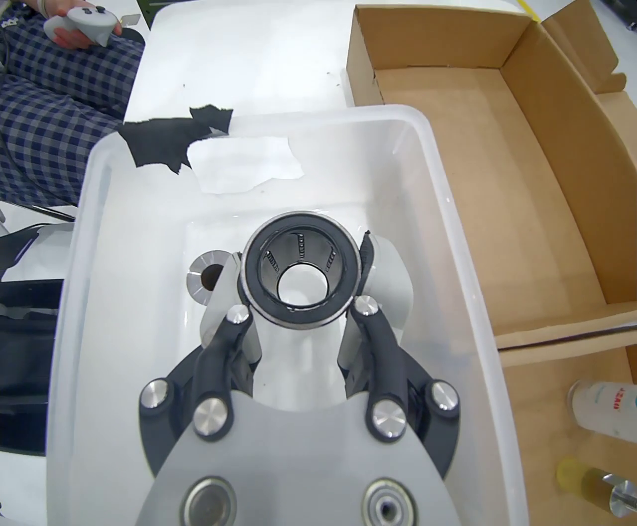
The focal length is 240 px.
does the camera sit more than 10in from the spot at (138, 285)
Nope
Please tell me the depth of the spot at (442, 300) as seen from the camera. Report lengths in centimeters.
Roughly 12.1cm from the viewpoint.
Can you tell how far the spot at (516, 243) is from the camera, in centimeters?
Depth: 21.0cm.
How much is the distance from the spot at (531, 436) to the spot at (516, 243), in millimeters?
My estimate is 159mm.
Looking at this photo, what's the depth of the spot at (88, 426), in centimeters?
Depth: 10.9cm.
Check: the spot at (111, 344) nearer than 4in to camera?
Nope
